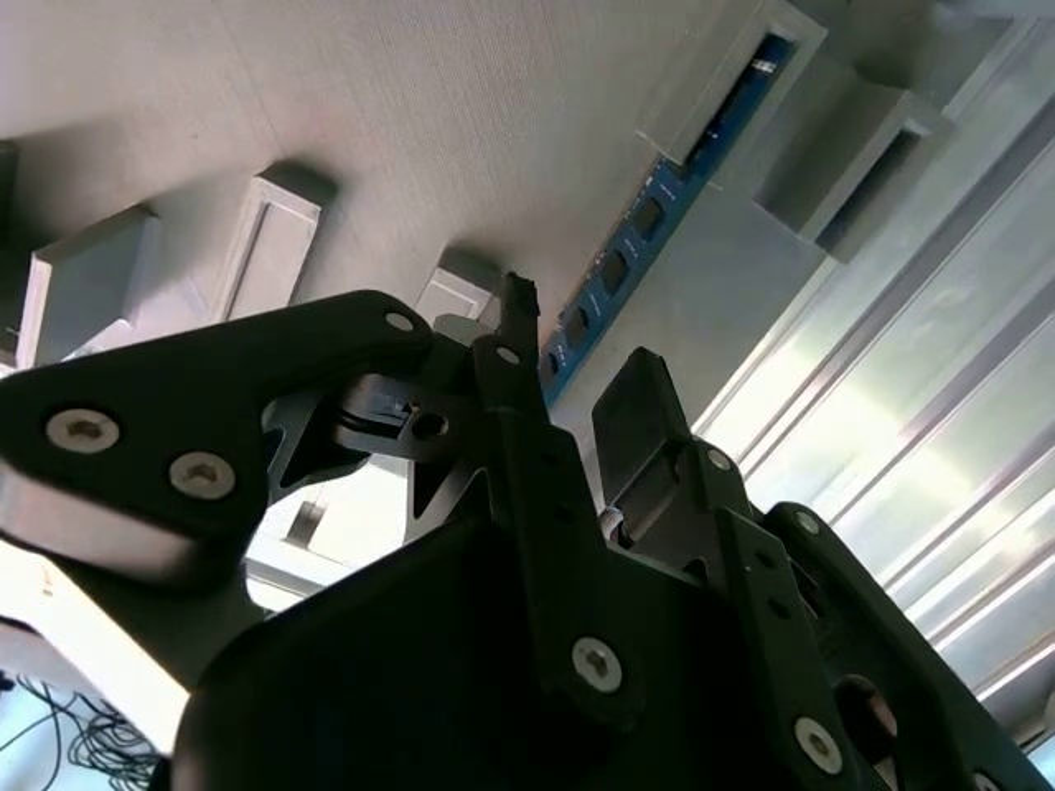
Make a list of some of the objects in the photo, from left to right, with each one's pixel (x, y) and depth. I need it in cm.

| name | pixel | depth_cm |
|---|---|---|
| gray rectangular slot block | [75, 292] | 14.7 |
| gray rectangular slot block | [279, 221] | 15.7 |
| gray rectangular slot block | [464, 284] | 16.4 |
| blue RAM module | [660, 206] | 14.8 |
| gray rectangular slot block | [701, 73] | 13.8 |
| gray rectangular slot block | [839, 155] | 14.3 |

